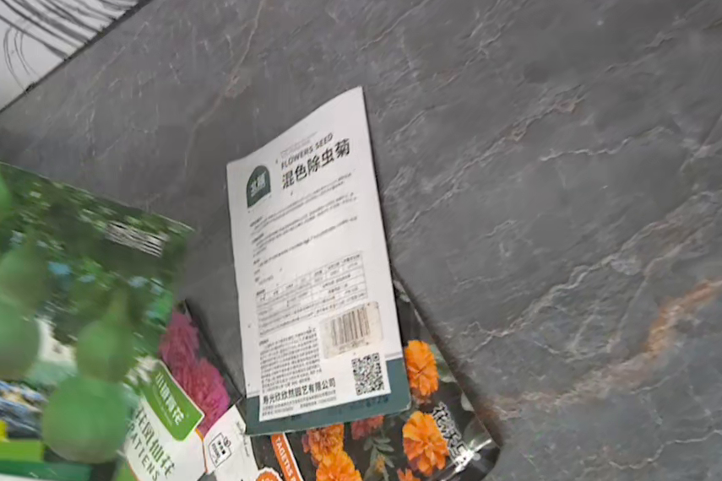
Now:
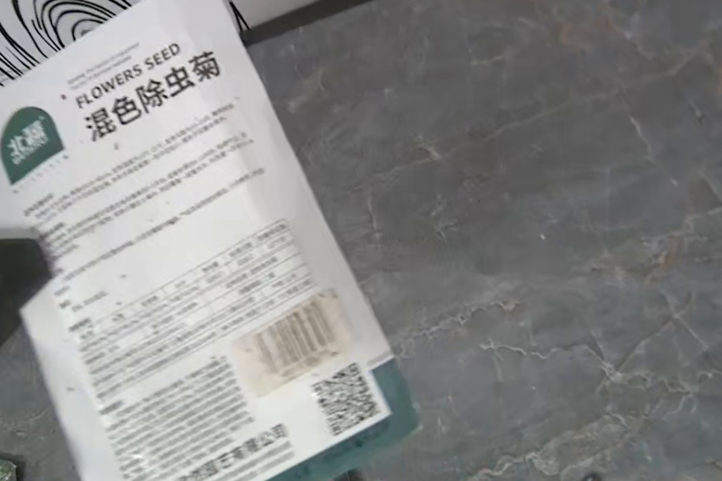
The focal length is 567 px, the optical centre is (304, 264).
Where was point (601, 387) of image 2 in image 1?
[684, 167]
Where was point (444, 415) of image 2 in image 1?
[507, 240]
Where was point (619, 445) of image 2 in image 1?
[711, 224]
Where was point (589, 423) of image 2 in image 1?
[673, 208]
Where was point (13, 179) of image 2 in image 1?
moved
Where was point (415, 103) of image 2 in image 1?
out of view
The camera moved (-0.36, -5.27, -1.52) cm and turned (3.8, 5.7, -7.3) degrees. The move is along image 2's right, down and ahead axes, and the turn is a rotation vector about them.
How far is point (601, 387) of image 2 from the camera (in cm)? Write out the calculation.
Same point in image 1: (684, 167)
Lens distortion: small, but non-square pixels can throw off triangulation
Depth by eye ≈ 24.8 cm
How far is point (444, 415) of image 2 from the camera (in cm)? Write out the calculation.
Same point in image 1: (507, 240)
Lens distortion: small, but non-square pixels can throw off triangulation
Depth by eye ≈ 28.3 cm
